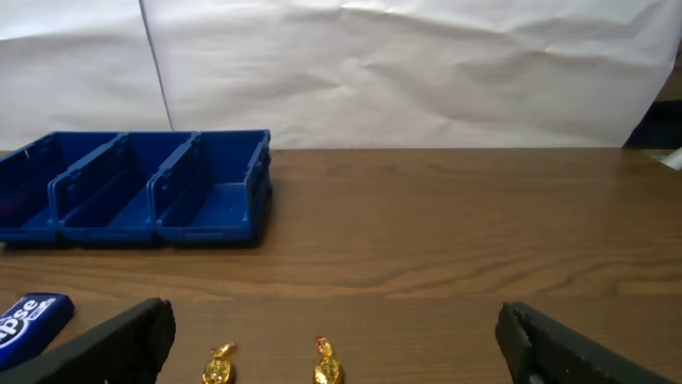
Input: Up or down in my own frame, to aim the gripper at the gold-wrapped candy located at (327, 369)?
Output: Down
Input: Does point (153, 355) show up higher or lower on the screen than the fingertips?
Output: Lower
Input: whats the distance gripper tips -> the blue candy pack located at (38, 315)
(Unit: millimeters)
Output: ~303 mm
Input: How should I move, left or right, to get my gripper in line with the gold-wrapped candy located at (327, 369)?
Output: Left
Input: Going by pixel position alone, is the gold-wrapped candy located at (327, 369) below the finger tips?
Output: Yes
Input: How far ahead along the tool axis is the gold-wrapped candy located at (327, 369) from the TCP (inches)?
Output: ~3 in
